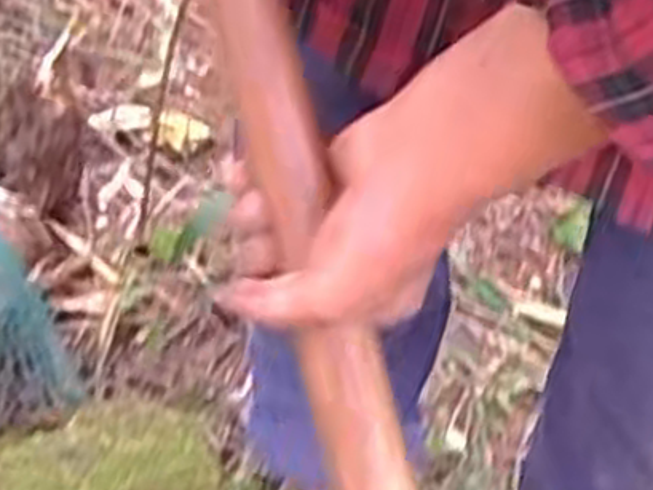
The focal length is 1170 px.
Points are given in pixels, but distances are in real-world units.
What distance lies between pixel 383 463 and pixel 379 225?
0.325 ft

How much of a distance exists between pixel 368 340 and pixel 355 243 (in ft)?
0.169

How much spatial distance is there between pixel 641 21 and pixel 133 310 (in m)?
0.771

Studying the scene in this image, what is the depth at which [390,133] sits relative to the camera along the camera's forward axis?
1.324ft

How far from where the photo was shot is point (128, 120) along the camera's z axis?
1157 mm

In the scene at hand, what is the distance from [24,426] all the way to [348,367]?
0.600 meters

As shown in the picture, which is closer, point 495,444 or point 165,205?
point 495,444

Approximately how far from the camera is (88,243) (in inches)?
41.37

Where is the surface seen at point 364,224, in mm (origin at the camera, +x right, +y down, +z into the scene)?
(13, -7, 406)

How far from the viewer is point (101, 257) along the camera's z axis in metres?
1.059

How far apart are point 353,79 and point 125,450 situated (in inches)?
19.47

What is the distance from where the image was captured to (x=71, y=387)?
1.026m

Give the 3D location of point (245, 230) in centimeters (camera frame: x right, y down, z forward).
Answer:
(-3.1, -0.6, 45.2)

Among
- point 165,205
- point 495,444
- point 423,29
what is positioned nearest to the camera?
point 423,29

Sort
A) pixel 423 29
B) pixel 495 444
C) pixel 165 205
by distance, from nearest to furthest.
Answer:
pixel 423 29 < pixel 495 444 < pixel 165 205

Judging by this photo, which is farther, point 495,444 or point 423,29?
point 495,444

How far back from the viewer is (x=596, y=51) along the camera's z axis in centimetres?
32.6

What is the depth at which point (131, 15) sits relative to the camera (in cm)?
127.5

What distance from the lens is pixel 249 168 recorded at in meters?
0.450

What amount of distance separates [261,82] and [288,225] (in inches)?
2.17

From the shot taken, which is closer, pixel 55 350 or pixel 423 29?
pixel 423 29

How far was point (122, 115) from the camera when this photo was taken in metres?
1.154

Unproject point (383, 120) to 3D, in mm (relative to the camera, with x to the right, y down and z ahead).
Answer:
(20, -43, 408)
